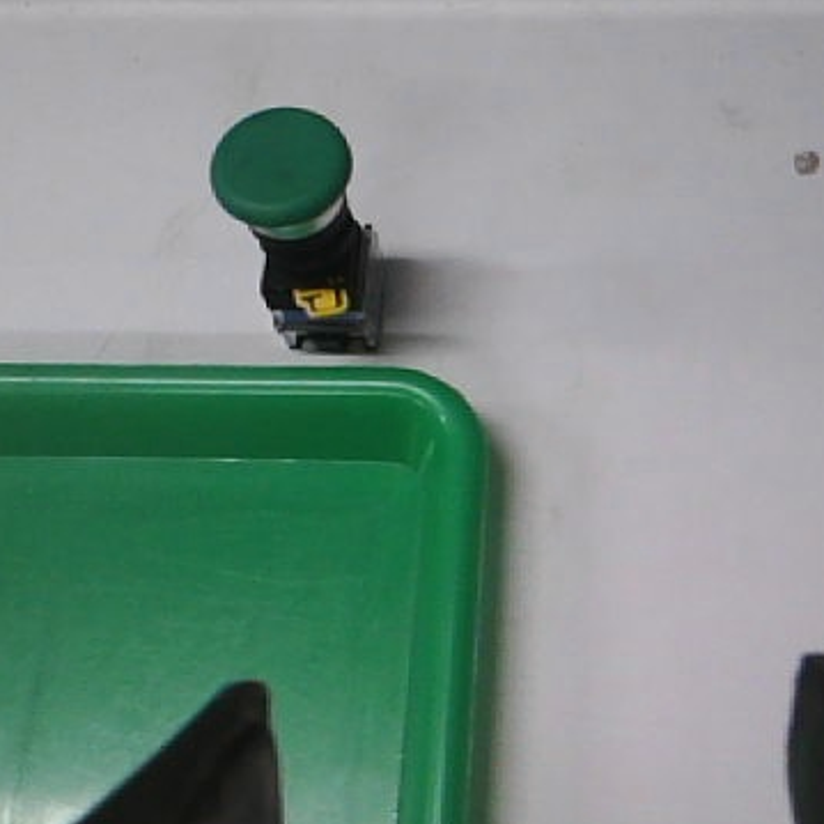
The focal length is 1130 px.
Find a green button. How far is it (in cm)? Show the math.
Location: (281, 164)
Edge pixels: (212, 168), (350, 168)
Apparent span = 350 − 212 = 138 px
True span ≈ 3.7 cm
Distance from the camera = focal length × true span / apparent span = 1130 × 3.7 / 138 = 30.3 cm
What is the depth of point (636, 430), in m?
0.352
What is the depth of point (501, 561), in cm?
33.5
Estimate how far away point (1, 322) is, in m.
0.379
